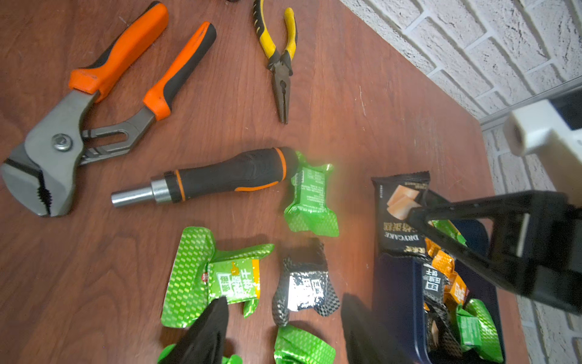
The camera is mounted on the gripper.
Q1. With the camera looking straight north, which compass direction, east or west, leads from the black-and-orange screwdriver at (257, 168) toward the black packet at (401, 241)?
A1. East.

Q2. To drag a cursor across this photo from the black packet at (401, 241) to the green packet at (308, 214), which way would you move the mouse, left or right?
A2. Left.

